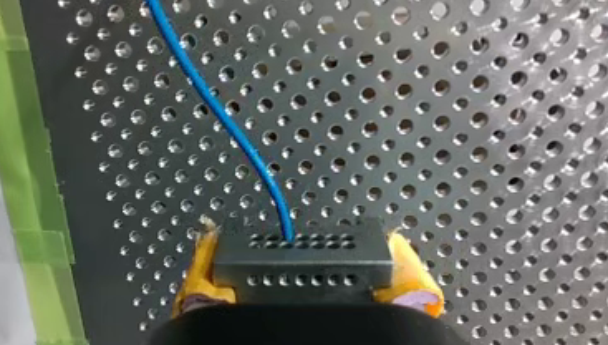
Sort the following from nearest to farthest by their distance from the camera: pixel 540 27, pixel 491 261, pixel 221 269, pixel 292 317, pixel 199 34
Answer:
pixel 292 317 → pixel 221 269 → pixel 540 27 → pixel 199 34 → pixel 491 261

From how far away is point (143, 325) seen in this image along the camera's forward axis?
360 millimetres

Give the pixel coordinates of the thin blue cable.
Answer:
[221, 113]

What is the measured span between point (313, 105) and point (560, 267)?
0.180m

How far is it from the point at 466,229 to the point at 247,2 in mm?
185

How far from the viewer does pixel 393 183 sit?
301 mm

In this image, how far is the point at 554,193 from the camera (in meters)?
0.293

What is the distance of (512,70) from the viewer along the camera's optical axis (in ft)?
0.898

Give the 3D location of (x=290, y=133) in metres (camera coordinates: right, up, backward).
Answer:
(-0.008, 0.023, -0.299)

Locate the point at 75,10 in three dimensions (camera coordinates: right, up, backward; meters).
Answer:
(-0.133, 0.094, -0.290)

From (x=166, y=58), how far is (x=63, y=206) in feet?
0.416

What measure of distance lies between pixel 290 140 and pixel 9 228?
211 mm

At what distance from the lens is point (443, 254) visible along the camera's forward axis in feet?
1.032

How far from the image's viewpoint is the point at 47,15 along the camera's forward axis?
29.3 cm

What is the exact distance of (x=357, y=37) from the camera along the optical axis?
277mm

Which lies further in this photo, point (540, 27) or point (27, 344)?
point (27, 344)

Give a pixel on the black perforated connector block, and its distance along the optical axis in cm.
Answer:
(302, 257), 12.7 cm

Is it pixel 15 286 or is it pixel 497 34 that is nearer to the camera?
pixel 497 34

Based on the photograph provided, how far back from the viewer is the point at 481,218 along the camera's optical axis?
1.007 feet
